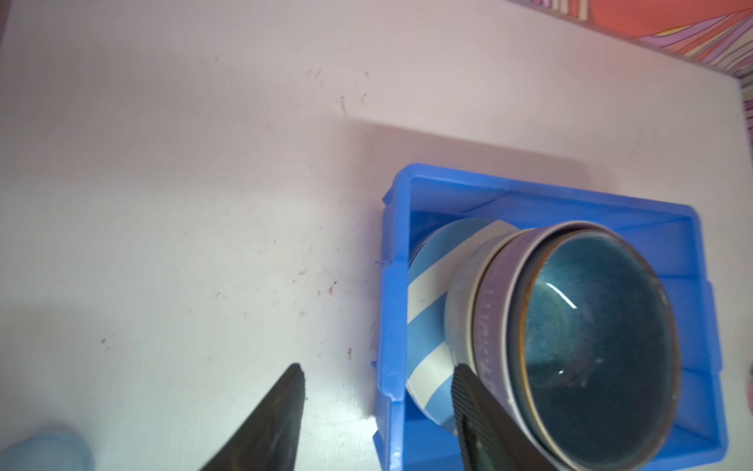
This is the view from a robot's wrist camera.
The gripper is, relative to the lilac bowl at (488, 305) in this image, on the left.
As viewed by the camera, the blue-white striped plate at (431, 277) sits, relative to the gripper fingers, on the right.
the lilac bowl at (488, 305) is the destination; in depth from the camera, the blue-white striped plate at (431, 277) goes closer
